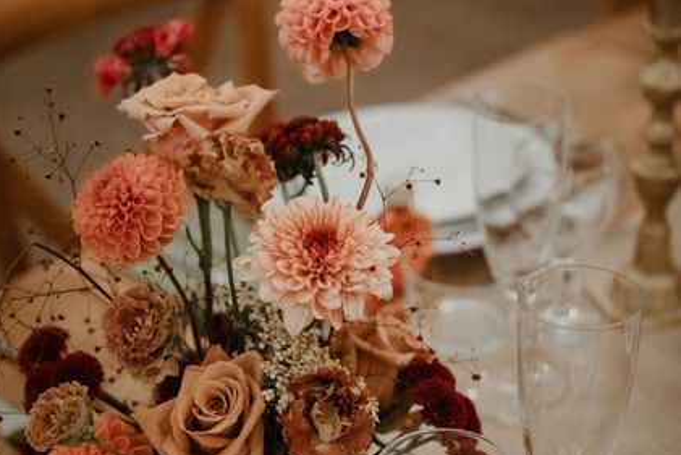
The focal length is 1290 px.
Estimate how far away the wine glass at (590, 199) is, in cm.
111.2
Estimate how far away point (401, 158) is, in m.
1.268
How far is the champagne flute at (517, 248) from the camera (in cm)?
103.1
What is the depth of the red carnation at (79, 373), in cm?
74.4
